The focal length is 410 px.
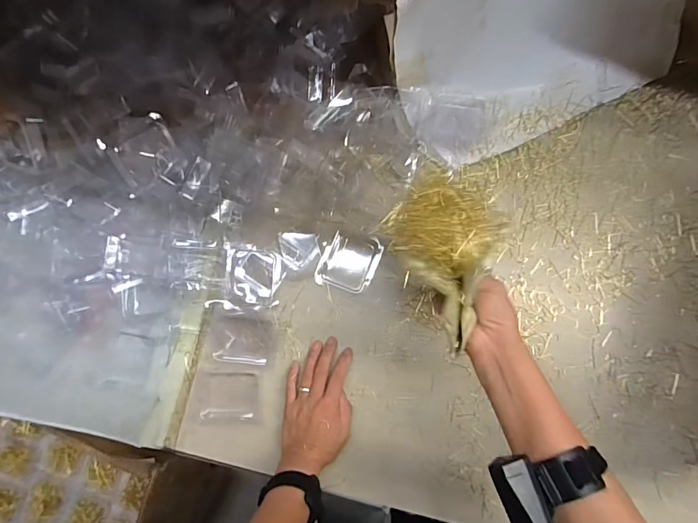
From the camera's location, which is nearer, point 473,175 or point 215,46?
point 215,46

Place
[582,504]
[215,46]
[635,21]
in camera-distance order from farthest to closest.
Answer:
[635,21] > [215,46] > [582,504]

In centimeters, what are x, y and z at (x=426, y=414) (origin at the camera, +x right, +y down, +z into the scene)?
(10.4, 20.5, 55.2)

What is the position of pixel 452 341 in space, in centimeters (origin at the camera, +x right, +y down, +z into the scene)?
(9.9, 7.6, 39.0)

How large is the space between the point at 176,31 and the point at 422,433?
0.59 metres

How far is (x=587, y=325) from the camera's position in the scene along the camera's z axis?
0.56 m

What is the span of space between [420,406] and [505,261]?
0.761ft

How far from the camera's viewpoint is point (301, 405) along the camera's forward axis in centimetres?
53.3

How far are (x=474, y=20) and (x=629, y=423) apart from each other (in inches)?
22.35

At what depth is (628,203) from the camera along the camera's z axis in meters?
0.59

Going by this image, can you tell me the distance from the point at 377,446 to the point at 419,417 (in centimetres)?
6.9

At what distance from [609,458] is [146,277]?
0.67 meters

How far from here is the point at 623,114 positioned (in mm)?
609

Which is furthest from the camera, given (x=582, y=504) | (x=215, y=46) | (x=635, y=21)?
(x=635, y=21)

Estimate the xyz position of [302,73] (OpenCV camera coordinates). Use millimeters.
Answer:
(-61, -245, 535)

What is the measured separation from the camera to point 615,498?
0.35 m

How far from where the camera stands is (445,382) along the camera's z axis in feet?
1.82

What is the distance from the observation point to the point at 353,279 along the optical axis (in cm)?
57.8

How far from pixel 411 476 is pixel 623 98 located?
621 mm

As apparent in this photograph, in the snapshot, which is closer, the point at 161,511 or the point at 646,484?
the point at 646,484

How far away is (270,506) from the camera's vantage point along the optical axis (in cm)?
42.6

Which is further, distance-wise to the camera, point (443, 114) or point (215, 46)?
point (443, 114)

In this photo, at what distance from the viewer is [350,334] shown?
570 mm
